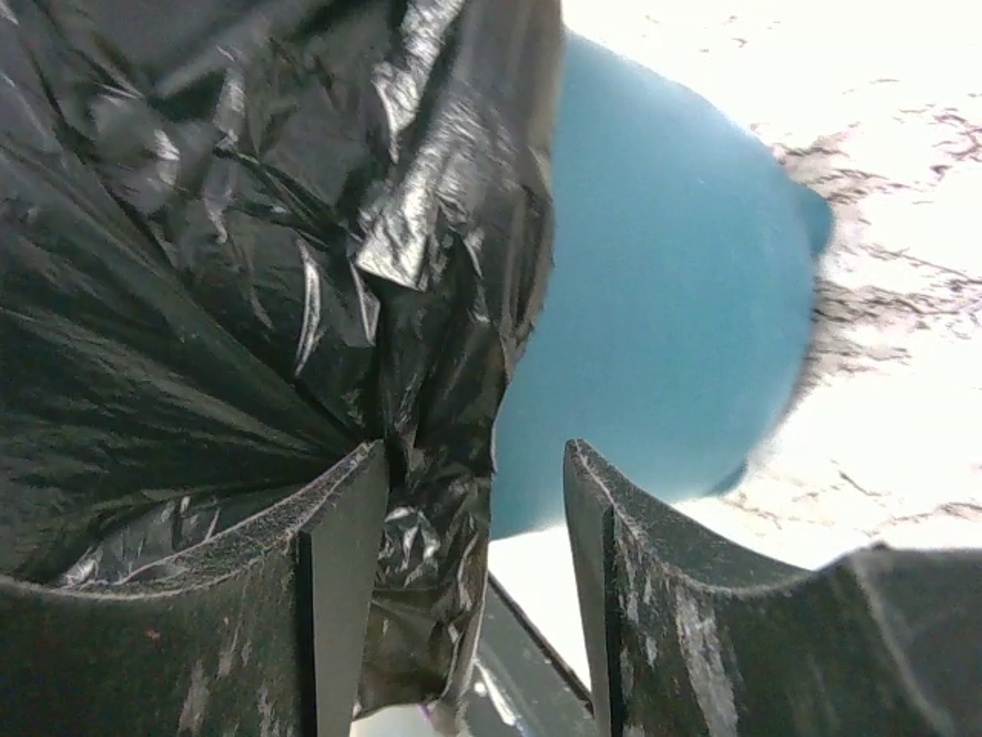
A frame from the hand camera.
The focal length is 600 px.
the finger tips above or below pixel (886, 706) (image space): above
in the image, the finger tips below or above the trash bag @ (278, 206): below
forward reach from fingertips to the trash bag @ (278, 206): 29 mm
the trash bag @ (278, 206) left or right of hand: left
